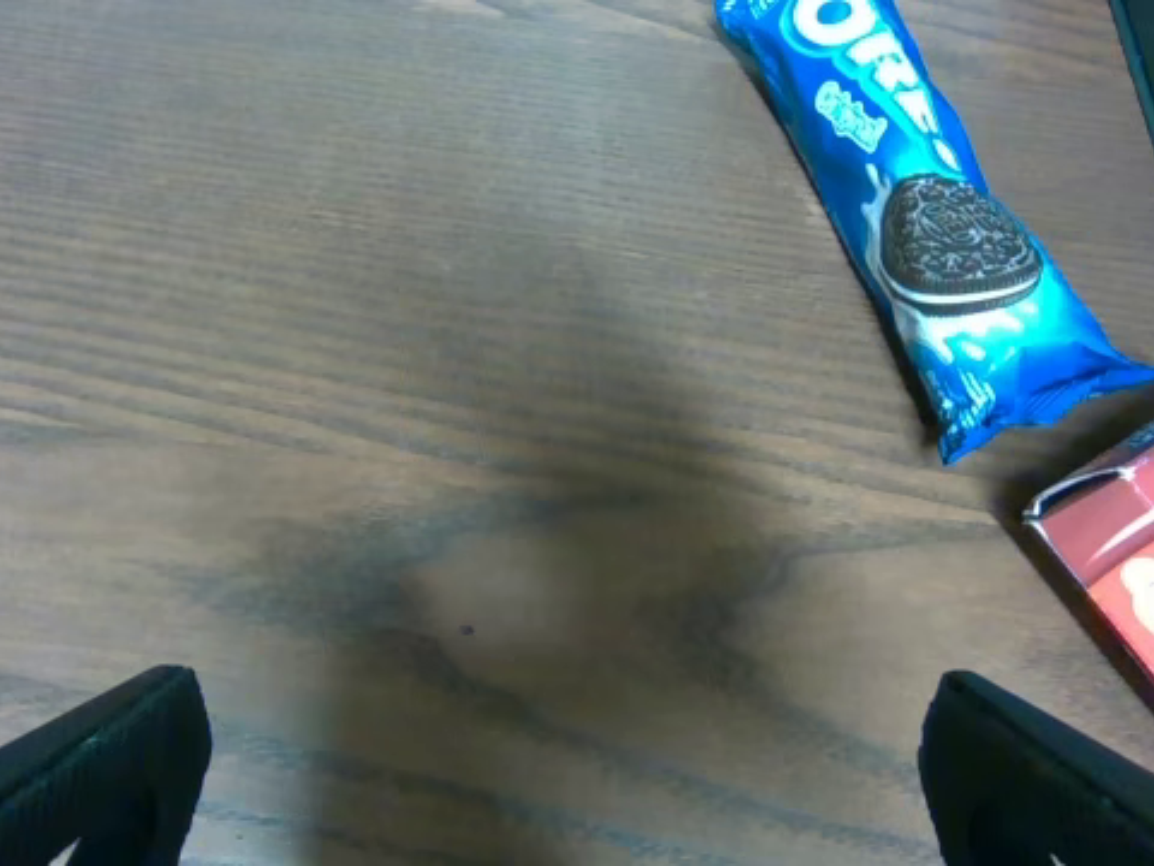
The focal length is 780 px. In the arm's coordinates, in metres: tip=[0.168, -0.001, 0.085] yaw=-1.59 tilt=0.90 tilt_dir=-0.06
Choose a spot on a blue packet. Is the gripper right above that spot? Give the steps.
Blue packet: pixel (1010, 350)
Where the gripper would land: (526, 754)
Gap right in the picture ~ 0.119 m
Gap up in the picture ~ 0.095 m
Picture right, in the arm's axes = (cos(yaw), sin(yaw)) = (cos(-1.59), sin(-1.59)) = (-0.019, -1.000)
Picture up, in the arm's axes = (-sin(yaw), cos(yaw)) = (1.000, -0.019)
Move = gap right * picture right + gap up * picture up = 0.119 * (-0.019, -1.000) + 0.095 * (1.000, -0.019) = (0.093, -0.121) m
Goal = tip + move = (0.168, -0.001) + (0.093, -0.121) = (0.261, -0.122) m
Length of the move = sqrt(0.093**2 + (-0.121)**2) = 0.153 m
Lined up (within 0.02 m)? 0.153 >= 0.02, so no
